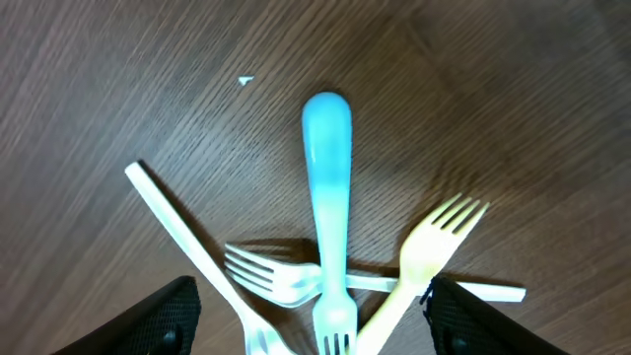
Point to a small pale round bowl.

Not visible.

Give the depth of the yellow fork relative to the camera. I need it in millimetres.

161

How much distance lies between the pale blue utensil at column 327, row 177 and the surface at column 139, row 98, point to point? I need it in millimetres.

96

Locate any loose white forks and estimate the distance from the camera (millimetres).

column 267, row 276, 168 mm

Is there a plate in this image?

No.

Depth reading at the surface at column 345, row 334? I need it in millimetres.

184

